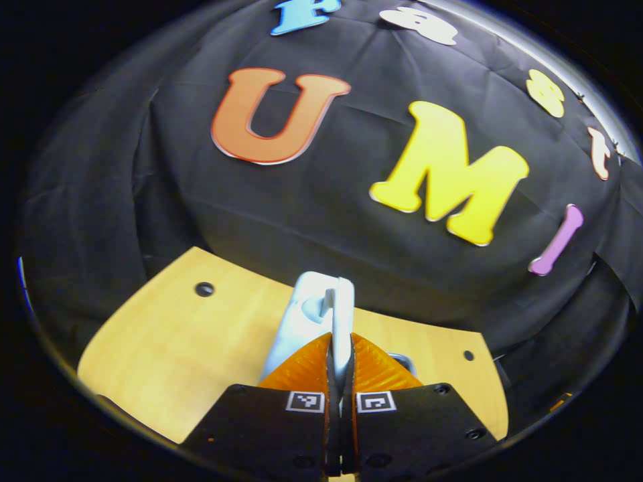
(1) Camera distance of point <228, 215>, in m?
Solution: 0.493 m
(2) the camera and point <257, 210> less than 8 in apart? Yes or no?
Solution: no
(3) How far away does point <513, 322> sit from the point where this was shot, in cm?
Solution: 50.2 cm
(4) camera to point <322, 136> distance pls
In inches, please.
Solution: 14.9 in
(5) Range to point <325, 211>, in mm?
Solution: 452 mm
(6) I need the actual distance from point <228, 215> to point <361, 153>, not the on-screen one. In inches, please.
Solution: 13.8 in
